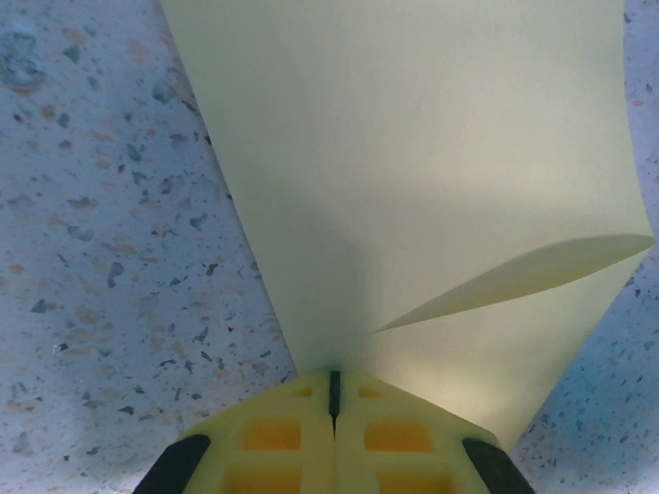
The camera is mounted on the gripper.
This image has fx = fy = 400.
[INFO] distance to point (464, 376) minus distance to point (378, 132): 2.2 cm
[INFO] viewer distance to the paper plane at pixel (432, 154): 8.6 cm
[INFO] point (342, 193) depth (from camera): 8.2 cm
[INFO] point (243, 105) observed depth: 7.2 cm
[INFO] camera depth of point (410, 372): 9.9 cm
